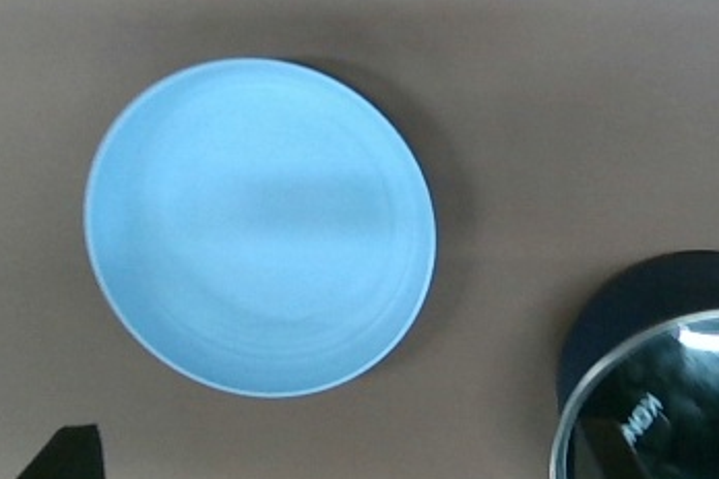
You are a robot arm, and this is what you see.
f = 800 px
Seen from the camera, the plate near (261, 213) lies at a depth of 0.47 metres.
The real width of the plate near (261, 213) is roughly 0.20 metres.
